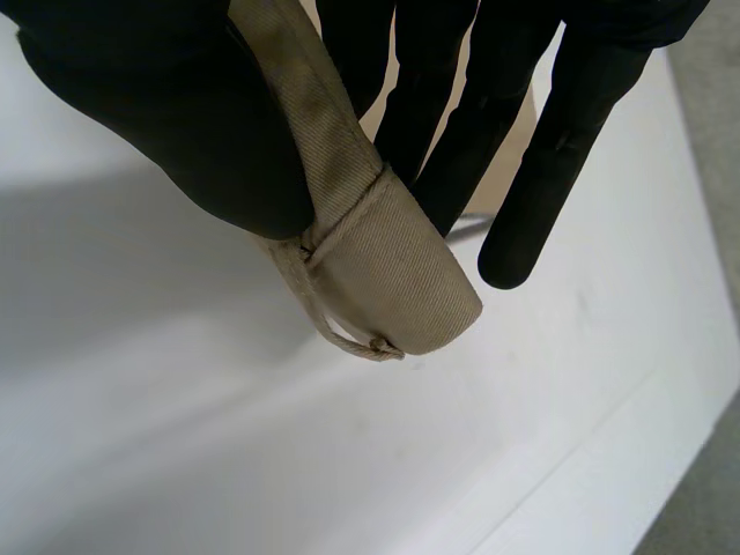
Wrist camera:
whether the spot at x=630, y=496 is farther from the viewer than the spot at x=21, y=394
Yes.
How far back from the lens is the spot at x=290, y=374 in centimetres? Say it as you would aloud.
Twenty-five centimetres.
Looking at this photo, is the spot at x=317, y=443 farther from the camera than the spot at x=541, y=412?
No.
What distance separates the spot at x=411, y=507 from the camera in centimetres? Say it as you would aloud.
Twenty-eight centimetres.
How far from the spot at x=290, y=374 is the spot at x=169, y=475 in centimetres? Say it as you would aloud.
Seven centimetres.
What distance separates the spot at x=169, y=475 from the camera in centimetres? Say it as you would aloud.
Twenty-one centimetres.
